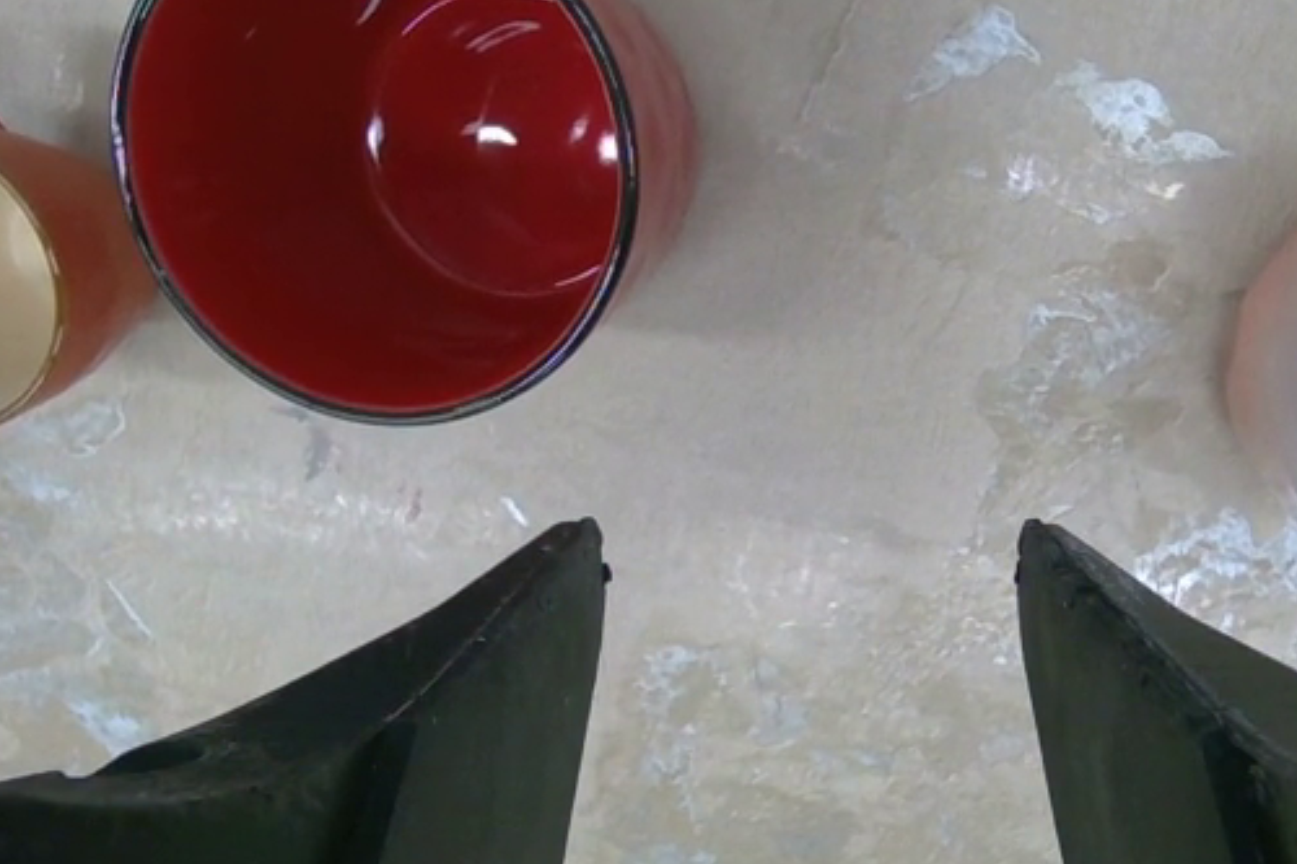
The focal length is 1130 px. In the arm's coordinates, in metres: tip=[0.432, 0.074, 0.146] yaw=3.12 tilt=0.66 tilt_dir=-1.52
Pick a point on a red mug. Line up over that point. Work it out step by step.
Red mug: at (403, 125)
Where the gripper would land: (839, 430)
Gap right in the picture ≈ -0.100 m
Gap up in the picture ≈ 0.073 m
Picture right, in the arm's axes = (cos(yaw), sin(yaw)) = (cos(3.12), sin(3.12)) = (-1.000, 0.022)
Picture up, in the arm's axes = (-sin(yaw), cos(yaw)) = (-0.022, -1.000)
Move = gap right · picture right + gap up · picture up = -0.100 · (-1.000, 0.022) + 0.073 · (-0.022, -1.000) = (0.098, -0.075) m
Goal = tip + move = (0.432, 0.074) + (0.098, -0.075) = (0.530, -0.001) m
Length of the move = √(0.098² + (-0.075)²) = 0.123 m
Already lined up (within 0.02 m)? 0.123 ≥ 0.02, so no
